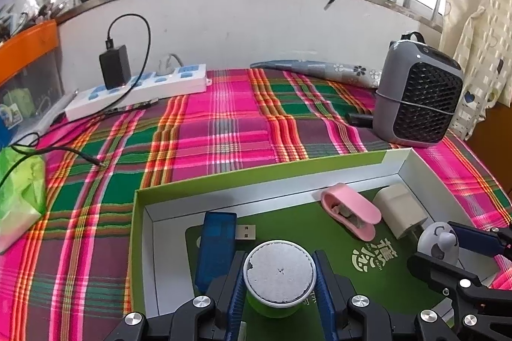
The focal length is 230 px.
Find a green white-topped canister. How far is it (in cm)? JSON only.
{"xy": [279, 277], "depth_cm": 10.0}
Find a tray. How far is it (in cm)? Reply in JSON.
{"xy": [403, 164], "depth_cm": 21.0}
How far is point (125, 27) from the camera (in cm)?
32.8
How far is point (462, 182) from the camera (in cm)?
23.3
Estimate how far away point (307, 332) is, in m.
0.12
